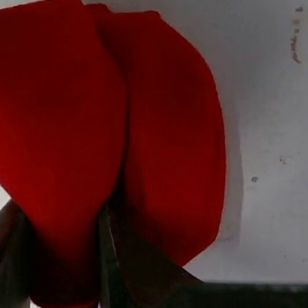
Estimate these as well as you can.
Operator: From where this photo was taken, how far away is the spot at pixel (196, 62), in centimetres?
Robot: 12.2 cm
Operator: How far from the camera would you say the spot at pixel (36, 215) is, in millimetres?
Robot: 114 mm
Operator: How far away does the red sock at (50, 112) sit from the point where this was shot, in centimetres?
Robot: 11.0 cm
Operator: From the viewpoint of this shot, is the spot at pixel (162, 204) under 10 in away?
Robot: yep
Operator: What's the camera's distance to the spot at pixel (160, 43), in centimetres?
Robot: 12.0 cm
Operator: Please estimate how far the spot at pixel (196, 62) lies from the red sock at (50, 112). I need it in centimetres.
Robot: 4.0 cm
